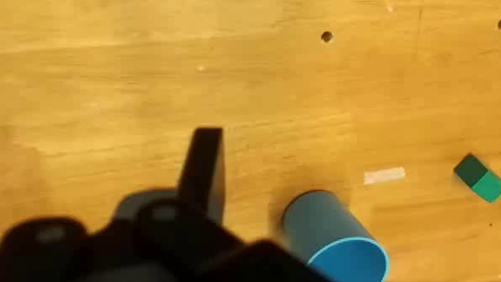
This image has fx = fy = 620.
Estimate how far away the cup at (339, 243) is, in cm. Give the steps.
Real span ~ 10.4 cm
Endpoints: (288, 203), (385, 278)
Span in pixels = sqrt((385 - 288)**2 + (278 - 203)**2) = 123 px
Depth = focal length * real span / span in pixels = 620 * 10.4 / 123 = 52.4 cm
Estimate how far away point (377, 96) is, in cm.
52.6
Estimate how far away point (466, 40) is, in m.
0.526
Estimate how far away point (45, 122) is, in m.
0.459
